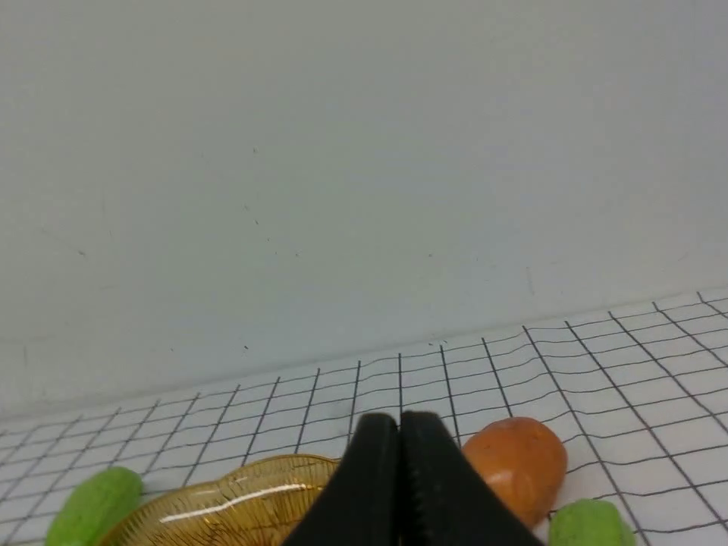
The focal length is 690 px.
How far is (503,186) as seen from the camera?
0.757 m

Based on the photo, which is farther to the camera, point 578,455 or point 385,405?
point 385,405

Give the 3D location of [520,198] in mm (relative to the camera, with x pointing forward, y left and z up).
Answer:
(760, -173, 83)

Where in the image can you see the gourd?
(586, 527)

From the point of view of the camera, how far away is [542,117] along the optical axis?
0.731 m

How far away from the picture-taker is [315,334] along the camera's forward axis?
0.821 metres

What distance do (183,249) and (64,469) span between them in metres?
0.260

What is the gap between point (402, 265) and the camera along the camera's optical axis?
790 mm

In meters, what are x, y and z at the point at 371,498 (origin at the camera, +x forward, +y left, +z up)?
(0.086, -0.001, -0.028)

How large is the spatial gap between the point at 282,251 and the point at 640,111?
415mm

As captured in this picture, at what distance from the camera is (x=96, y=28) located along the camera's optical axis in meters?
0.709

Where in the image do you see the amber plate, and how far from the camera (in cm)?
(242, 501), 49.8 cm

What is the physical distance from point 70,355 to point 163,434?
0.626 ft

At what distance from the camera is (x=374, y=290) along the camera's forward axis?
80.1 cm

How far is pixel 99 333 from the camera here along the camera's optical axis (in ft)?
2.697

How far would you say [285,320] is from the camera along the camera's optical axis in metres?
0.815

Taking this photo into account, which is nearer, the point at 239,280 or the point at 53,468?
the point at 53,468

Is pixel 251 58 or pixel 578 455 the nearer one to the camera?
pixel 578 455

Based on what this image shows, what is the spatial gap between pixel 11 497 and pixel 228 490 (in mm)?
289
